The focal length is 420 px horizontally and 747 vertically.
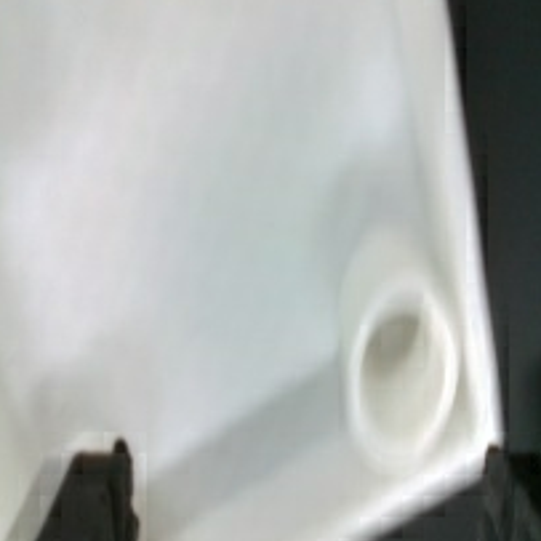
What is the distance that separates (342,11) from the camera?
188 millimetres

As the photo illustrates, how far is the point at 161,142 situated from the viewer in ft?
0.66

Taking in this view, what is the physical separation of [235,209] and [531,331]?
0.16m

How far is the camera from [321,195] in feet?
0.67

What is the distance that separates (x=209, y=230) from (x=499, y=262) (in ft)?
0.49

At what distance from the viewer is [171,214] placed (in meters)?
0.21

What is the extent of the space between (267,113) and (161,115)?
0.05 m

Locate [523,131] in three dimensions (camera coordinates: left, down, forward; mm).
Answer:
(-124, -38, 205)

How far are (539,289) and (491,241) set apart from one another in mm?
31

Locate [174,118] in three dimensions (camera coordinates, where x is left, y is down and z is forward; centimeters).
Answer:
(4.5, -4.0, 19.8)

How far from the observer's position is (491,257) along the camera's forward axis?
0.22 meters

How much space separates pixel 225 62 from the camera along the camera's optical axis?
193 millimetres

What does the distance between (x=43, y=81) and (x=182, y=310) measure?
0.09 m

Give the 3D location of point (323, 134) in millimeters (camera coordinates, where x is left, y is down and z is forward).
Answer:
(-25, -36, 198)

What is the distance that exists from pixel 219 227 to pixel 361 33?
0.08 meters

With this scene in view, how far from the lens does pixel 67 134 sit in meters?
0.20

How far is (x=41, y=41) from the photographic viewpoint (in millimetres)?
192

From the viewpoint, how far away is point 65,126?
200mm
